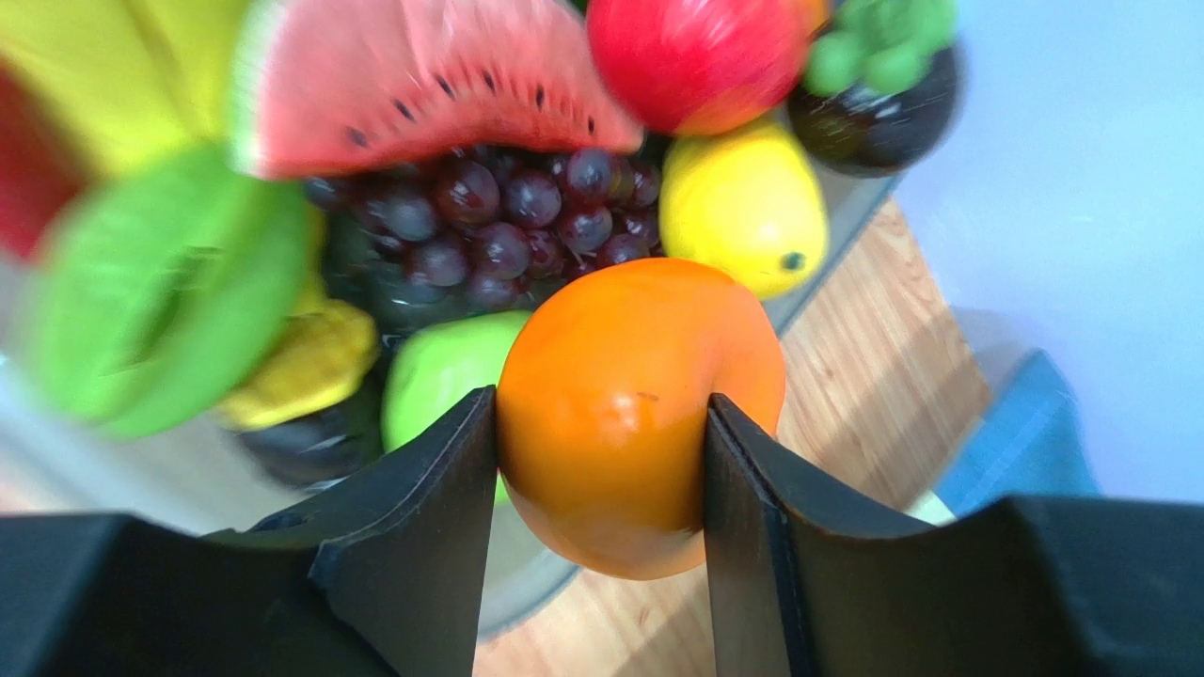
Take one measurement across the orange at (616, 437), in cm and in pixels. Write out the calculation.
True span ≈ 7.6 cm
Edges: (554, 551), (711, 267)
Apparent span = √((711 − 554)² + (551 − 267)²) = 325 px
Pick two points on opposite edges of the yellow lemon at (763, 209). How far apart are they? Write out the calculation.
True span ≈ 6.2 cm
Edges: (661, 235), (822, 194)
Apparent span = √((822 − 661)² + (235 − 194)²) = 166 px
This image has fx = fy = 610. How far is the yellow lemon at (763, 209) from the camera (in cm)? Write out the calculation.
Distance = focal length × true span ÷ apparent span = 610 × 6.2 ÷ 166 = 22.8 cm
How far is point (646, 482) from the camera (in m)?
0.121
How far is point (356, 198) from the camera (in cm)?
20.4
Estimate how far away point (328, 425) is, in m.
0.207
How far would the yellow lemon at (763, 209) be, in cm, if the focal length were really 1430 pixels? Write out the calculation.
Distance = focal length × true span ÷ apparent span = 1430 × 6.2 ÷ 166 = 53.4 cm
